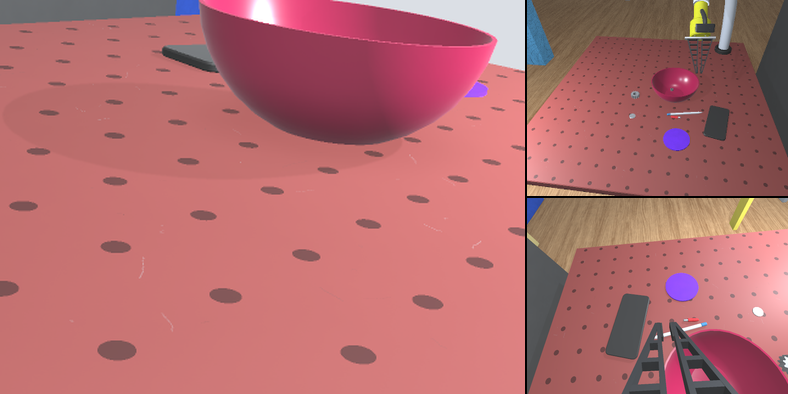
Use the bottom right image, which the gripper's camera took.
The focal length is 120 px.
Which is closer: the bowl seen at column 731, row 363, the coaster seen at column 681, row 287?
the bowl
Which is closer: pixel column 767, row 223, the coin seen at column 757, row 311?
the coin seen at column 757, row 311
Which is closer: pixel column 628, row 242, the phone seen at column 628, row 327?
the phone seen at column 628, row 327
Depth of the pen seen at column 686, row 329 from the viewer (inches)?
about 11.2 in
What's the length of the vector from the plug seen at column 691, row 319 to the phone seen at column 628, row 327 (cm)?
about 15.1 cm
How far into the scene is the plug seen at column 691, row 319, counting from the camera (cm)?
about 29.4 cm
